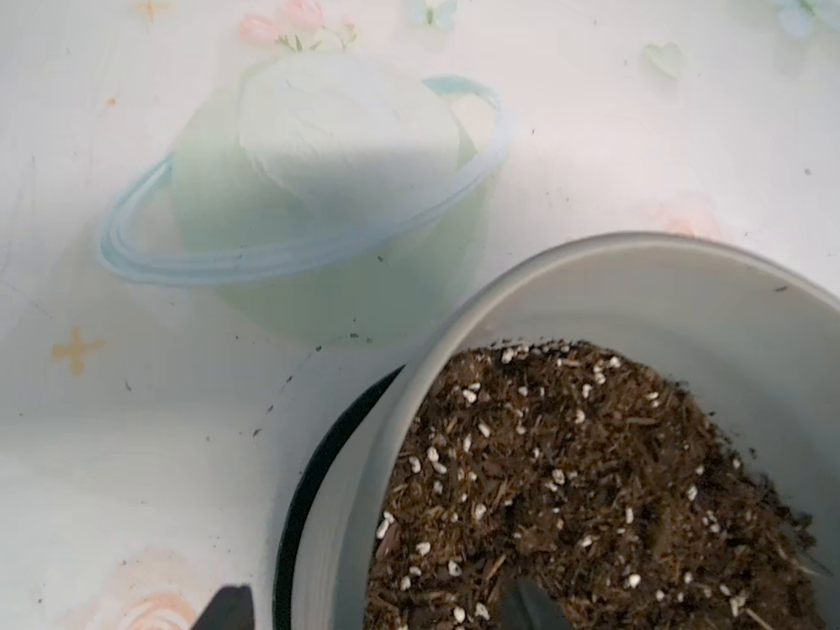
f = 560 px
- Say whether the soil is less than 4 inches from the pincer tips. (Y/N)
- N
